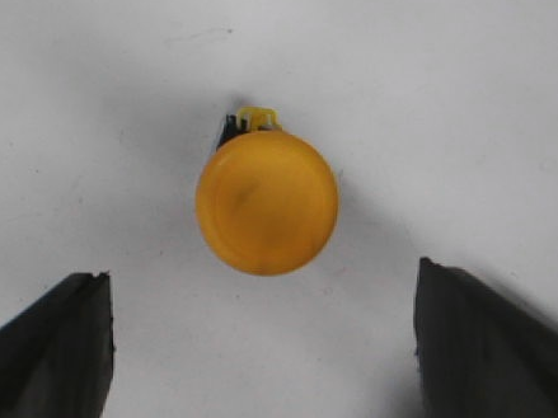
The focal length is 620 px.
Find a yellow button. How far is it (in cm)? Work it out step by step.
Pixel: (266, 192)
Edges: (266, 131), (266, 275)
Size in the image = 275 - 131 = 144 px
True size: about 3.8 cm
Depth = focal length * true size / size in the image = 620 * 3.8 / 144 = 16.4 cm
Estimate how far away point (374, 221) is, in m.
0.245
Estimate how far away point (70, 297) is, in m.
0.104
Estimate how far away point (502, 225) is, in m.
0.251
